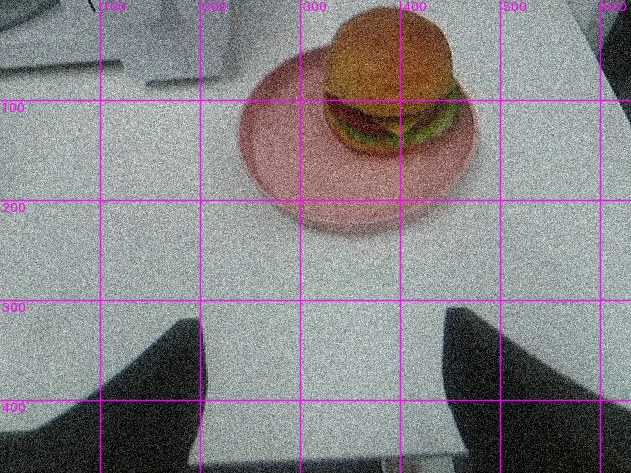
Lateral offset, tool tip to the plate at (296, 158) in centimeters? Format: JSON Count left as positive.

{"left_cm": 1.1}

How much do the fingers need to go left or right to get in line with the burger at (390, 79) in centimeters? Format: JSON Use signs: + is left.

{"left_cm": -6.3}

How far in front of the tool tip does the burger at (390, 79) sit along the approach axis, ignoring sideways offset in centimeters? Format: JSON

{"answer_cm": 28.9}

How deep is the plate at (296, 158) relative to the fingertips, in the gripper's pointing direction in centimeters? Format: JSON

{"answer_cm": 33.7}

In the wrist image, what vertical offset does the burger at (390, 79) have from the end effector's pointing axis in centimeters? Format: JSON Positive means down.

{"down_cm": -3.8}

